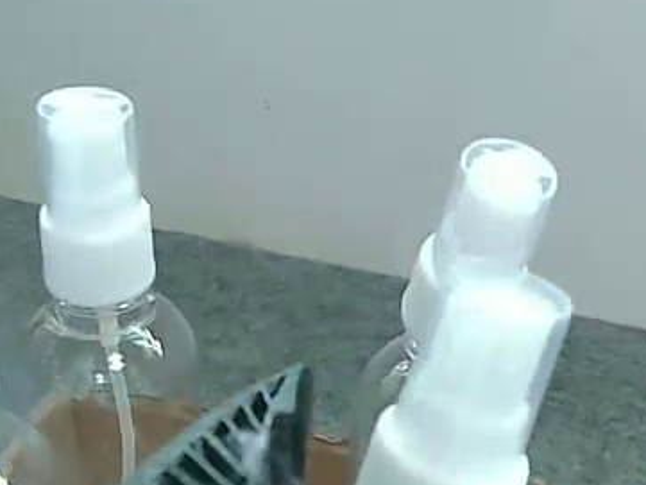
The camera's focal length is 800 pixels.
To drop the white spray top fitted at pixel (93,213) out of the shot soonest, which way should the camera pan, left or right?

right

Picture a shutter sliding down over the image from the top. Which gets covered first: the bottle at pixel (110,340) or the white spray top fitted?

the white spray top fitted

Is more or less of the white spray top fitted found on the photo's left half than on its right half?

more

